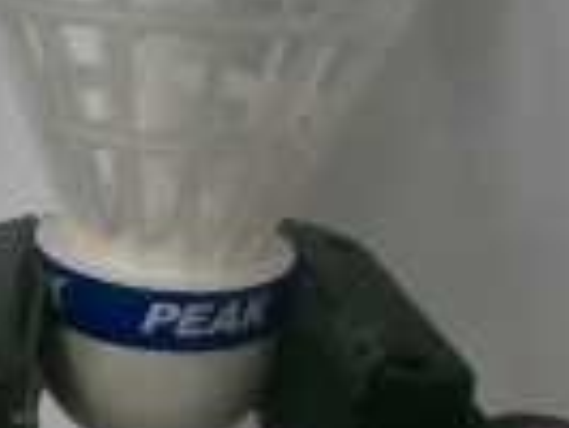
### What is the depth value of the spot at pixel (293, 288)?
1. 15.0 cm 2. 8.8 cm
2. 8.8 cm

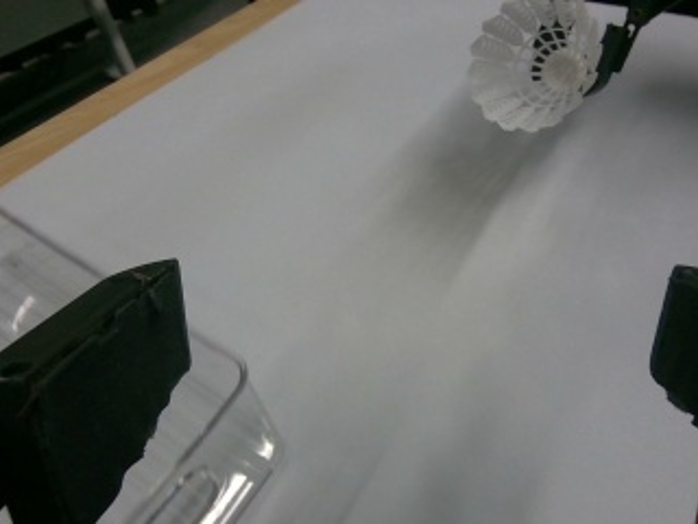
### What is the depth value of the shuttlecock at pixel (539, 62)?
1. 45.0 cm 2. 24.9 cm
2. 24.9 cm

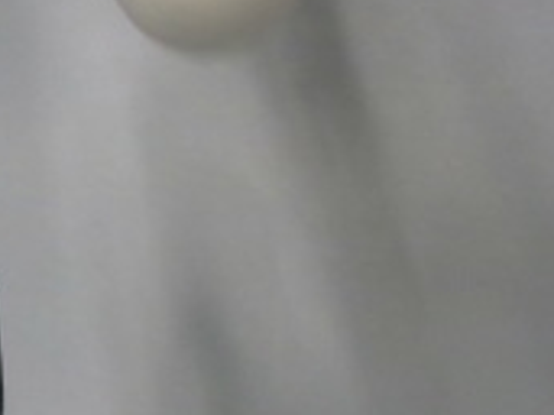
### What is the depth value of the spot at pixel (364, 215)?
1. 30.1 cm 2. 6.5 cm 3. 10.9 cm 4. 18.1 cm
4. 18.1 cm

